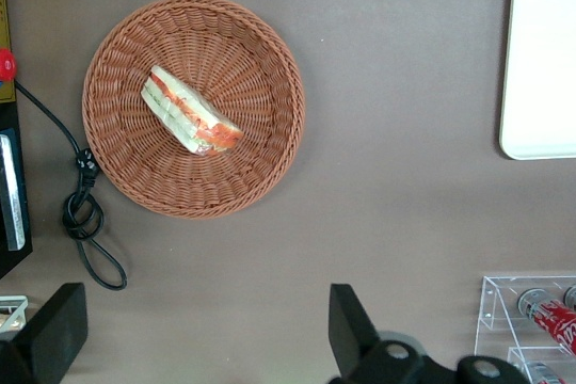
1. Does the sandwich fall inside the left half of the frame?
yes
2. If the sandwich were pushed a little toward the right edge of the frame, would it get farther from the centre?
no
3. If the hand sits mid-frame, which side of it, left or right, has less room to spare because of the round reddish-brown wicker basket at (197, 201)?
left
